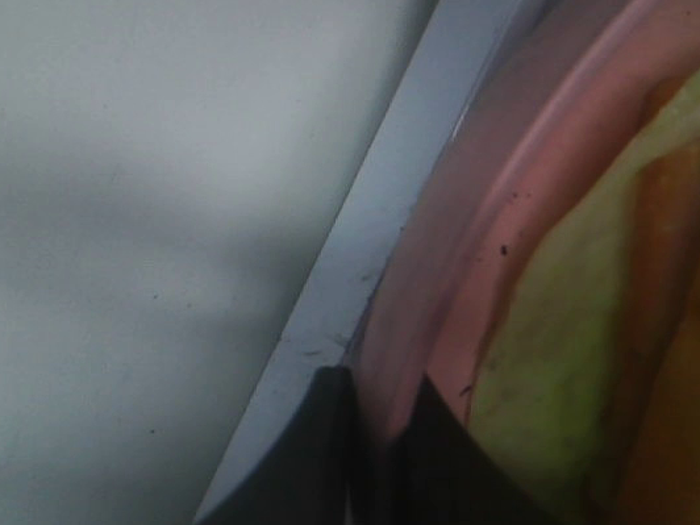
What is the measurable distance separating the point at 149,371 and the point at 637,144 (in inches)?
5.17

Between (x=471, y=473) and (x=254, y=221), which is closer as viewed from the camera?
(x=471, y=473)

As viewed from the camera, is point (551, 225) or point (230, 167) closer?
point (551, 225)

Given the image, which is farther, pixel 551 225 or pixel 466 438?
pixel 551 225

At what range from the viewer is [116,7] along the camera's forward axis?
0.147 meters

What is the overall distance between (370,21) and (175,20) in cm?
5.1

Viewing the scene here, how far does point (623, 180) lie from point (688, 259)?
19mm

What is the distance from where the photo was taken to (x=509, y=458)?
130 mm

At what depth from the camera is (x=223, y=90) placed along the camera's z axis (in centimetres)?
16.2

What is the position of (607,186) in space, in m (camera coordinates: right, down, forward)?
(0.046, -0.014, 0.117)

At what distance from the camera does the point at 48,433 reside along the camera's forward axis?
171 mm

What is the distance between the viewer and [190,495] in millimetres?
196

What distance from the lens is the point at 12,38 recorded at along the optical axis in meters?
0.141

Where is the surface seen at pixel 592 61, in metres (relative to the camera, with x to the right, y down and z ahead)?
(0.031, -0.026, 0.083)

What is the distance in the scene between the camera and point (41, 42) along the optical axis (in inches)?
5.65

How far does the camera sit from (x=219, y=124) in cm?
16.5

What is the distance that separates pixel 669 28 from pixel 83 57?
11.9 centimetres

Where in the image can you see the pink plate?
(470, 215)
